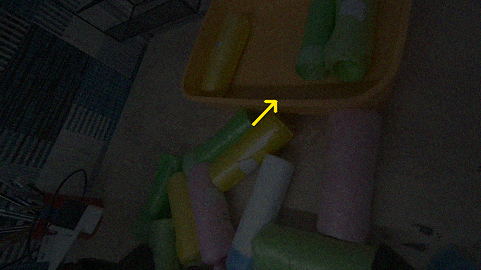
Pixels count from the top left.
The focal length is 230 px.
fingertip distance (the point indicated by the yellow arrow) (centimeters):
21.1
